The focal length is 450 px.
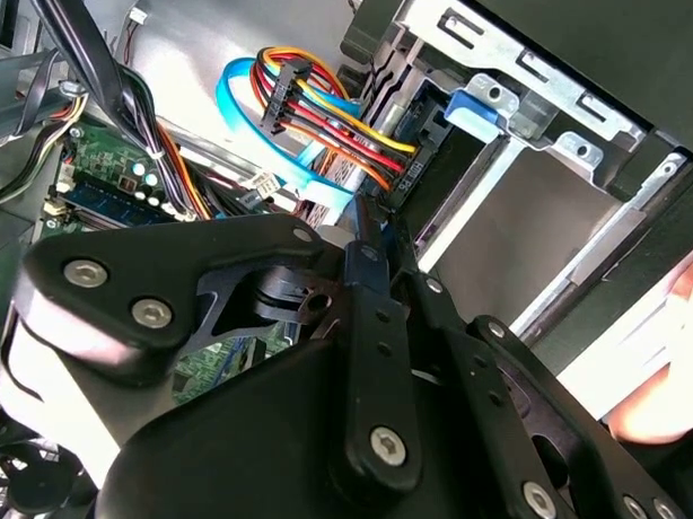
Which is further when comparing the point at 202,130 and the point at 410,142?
the point at 202,130

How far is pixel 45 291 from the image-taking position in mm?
64

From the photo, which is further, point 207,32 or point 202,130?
point 202,130

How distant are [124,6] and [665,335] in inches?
18.46

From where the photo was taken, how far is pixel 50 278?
0.07m

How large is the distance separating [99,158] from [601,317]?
298mm

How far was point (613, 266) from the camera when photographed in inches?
5.87

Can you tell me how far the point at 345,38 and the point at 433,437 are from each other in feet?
0.33

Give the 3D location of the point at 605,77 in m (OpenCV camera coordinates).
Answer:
(0.070, -0.049, 0.119)

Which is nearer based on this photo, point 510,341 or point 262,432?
point 262,432

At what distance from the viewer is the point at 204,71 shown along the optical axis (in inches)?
10.99

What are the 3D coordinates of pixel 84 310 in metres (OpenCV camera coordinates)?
(-0.039, 0.008, 0.065)

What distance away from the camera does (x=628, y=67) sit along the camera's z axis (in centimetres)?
11.8

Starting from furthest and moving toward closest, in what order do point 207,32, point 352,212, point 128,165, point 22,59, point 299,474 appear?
1. point 128,165
2. point 207,32
3. point 22,59
4. point 352,212
5. point 299,474

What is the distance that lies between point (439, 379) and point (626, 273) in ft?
0.31

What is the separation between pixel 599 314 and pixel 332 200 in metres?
0.10

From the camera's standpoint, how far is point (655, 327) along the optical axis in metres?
0.39

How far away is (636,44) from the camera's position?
0.379 feet

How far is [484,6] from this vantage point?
0.11 meters

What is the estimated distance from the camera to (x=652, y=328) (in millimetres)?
390

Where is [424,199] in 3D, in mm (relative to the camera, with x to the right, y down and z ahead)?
(28, -22, 160)

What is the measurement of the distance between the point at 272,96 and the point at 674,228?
135 millimetres

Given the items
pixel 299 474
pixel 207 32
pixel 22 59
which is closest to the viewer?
pixel 299 474
